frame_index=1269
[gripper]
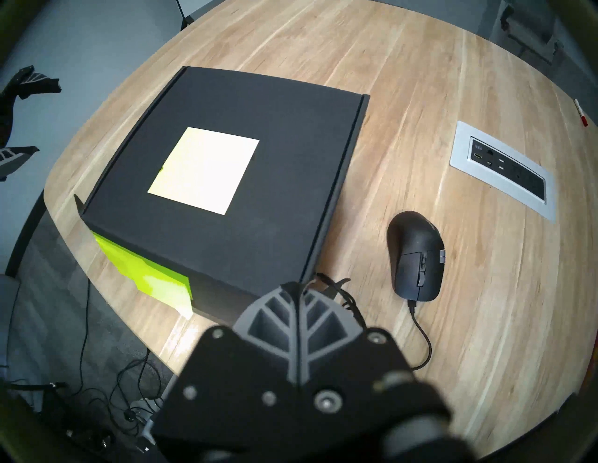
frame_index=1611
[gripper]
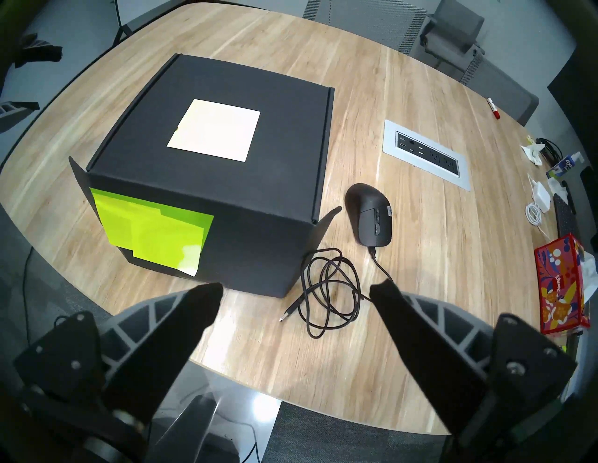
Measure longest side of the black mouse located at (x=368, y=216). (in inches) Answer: 4.5
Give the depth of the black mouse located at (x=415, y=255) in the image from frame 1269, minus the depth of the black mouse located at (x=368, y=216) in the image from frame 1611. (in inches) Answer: -3.6
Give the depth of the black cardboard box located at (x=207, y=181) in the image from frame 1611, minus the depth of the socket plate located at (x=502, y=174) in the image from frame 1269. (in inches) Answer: -5.9
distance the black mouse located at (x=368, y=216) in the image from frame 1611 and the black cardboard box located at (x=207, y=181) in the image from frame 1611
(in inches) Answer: 10.2
